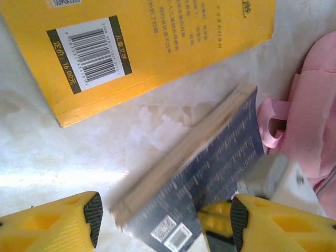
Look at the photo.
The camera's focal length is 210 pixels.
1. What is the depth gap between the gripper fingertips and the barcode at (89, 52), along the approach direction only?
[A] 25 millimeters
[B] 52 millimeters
B
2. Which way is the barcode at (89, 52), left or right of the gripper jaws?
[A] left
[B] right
A
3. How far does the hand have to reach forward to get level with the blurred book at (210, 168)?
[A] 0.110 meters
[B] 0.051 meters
A
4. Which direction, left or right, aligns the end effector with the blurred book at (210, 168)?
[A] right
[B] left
A
